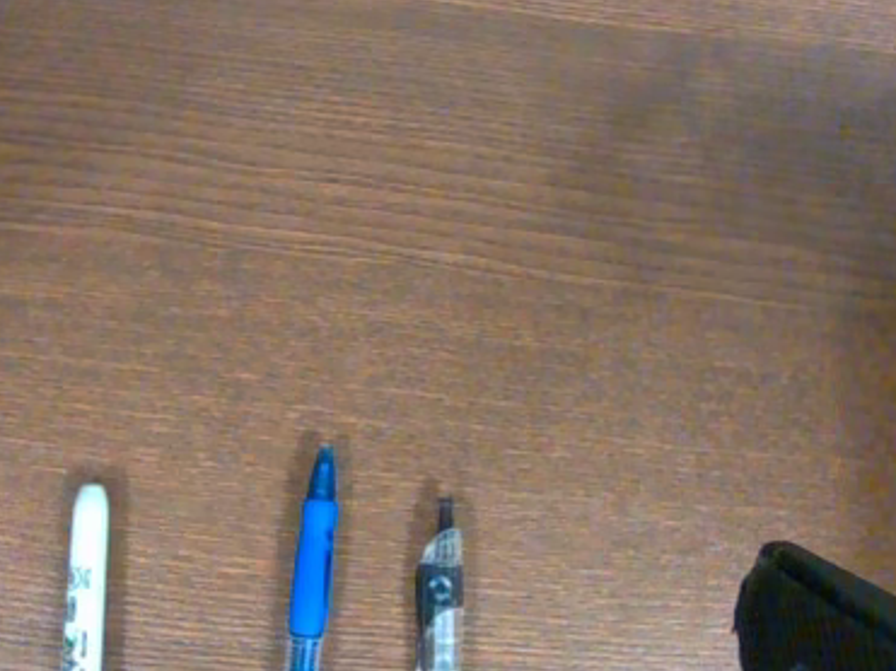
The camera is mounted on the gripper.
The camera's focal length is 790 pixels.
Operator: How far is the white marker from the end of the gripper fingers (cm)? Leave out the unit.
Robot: 17.5
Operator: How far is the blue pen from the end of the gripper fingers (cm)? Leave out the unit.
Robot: 15.3
